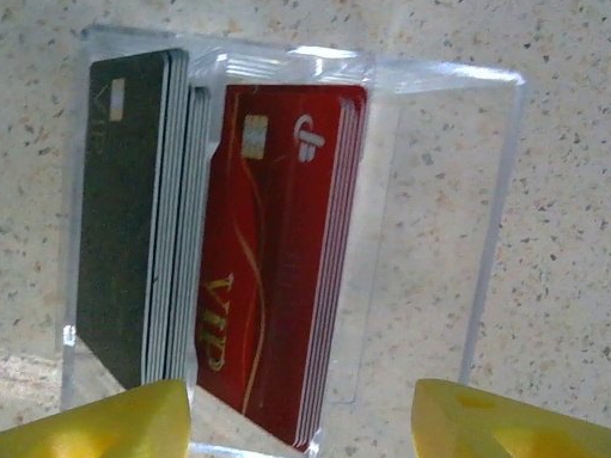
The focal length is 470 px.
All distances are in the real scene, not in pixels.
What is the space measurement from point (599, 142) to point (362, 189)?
0.303ft

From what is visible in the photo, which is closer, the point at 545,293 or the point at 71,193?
the point at 71,193

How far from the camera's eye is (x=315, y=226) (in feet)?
0.355

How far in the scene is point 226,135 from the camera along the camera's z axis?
0.126 meters

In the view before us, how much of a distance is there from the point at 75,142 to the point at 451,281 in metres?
0.142

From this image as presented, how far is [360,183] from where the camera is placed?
0.167 metres

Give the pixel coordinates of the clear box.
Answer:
(435, 237)

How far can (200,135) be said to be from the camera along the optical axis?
10.8cm

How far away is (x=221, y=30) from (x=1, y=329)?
128 mm

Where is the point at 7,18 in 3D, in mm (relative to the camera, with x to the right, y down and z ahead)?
(-94, -66, 143)

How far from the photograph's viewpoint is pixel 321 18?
156 mm

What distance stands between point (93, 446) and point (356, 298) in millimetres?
116

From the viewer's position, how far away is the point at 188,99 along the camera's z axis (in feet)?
0.349

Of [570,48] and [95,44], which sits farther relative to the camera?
[570,48]

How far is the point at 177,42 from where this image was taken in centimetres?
15.1

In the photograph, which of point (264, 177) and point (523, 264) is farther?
point (523, 264)

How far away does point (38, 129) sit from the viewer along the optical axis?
15.0 centimetres

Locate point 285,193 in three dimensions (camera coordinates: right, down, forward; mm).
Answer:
(-5, -9, 113)
